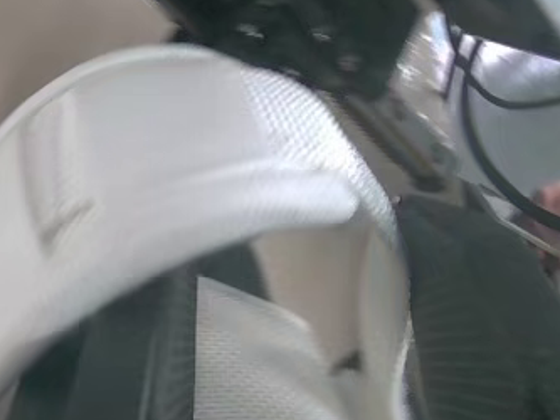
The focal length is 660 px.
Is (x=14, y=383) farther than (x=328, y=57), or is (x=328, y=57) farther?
(x=328, y=57)

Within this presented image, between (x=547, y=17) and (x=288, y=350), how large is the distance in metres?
0.07

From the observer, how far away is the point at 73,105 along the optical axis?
73mm

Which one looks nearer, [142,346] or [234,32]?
[142,346]

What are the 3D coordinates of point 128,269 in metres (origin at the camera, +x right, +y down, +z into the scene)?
(-0.014, 0.005, 0.062)

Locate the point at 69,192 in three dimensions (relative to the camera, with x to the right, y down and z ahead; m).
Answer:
(-0.021, -0.002, 0.066)

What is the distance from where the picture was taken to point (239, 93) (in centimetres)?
7.8

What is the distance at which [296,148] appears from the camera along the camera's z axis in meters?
0.07

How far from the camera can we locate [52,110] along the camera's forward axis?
0.07 m

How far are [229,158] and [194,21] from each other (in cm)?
11.7

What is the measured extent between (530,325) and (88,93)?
0.173 ft

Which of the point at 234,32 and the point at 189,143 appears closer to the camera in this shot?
the point at 189,143

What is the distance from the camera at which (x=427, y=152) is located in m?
0.18

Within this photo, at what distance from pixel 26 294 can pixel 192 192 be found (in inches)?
0.73

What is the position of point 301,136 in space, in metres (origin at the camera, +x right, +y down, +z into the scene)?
(0.003, -0.009, 0.078)

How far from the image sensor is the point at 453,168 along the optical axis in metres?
0.19

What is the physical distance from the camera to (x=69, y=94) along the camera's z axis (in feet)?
0.24

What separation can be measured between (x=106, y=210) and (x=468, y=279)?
3.8 cm

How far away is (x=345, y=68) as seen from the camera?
0.511 feet

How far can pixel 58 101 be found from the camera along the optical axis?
2.91 inches
